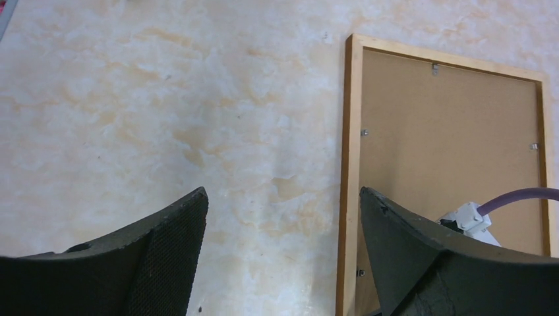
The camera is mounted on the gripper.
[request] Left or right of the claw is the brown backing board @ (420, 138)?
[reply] right
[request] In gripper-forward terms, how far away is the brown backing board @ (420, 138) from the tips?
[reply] approximately 0.192 m
